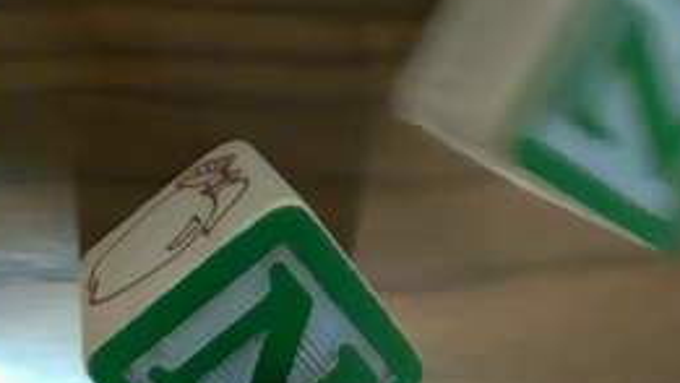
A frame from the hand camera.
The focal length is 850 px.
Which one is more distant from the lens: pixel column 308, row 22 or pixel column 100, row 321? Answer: pixel column 308, row 22
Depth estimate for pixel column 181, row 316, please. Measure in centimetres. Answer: 9.2 cm
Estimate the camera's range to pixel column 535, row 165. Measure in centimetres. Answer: 9.9 cm
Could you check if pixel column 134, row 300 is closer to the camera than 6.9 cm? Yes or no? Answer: no
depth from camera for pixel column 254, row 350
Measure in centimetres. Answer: 9.5 cm
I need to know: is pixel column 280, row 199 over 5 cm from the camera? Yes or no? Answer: yes
